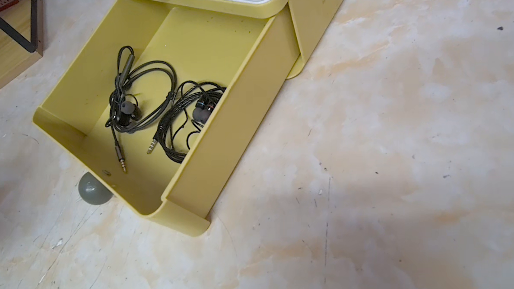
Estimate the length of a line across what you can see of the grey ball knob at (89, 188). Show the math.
Physical size ≈ 2.7 cm
Endpoints: (80, 179), (104, 202)
Apparent size = √((104 - 80)² + (202 - 179)²) = 33 px
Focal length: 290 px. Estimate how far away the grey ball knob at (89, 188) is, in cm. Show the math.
Depth = focal length × physical size / apparent size = 290 × 2.7 / 33 = 23.7 cm
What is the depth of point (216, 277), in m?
0.213
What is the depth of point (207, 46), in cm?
30.7
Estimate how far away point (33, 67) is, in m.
0.453
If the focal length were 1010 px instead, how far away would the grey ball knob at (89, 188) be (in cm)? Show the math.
Depth = focal length × physical size / apparent size = 1010 × 2.7 / 33 = 82.6 cm
